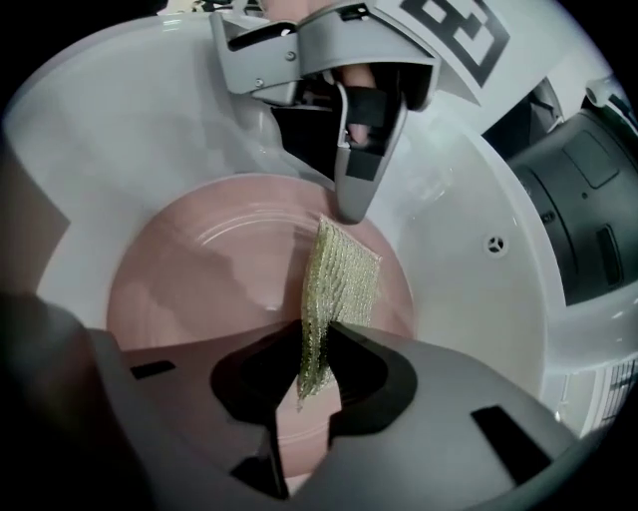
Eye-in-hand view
Operator: Can you tell if point (418,179) is more than 11 cm away from the camera? Reply YES or NO.
Robot: YES.
Operator: Estimate the camera's range to point (365,348).
Robot: 6.5 cm.
Operator: How far back from the lens is point (422,187)?
Robot: 17.1 cm.
Operator: please estimate depth for point (349,220)
Robot: 12.2 cm.
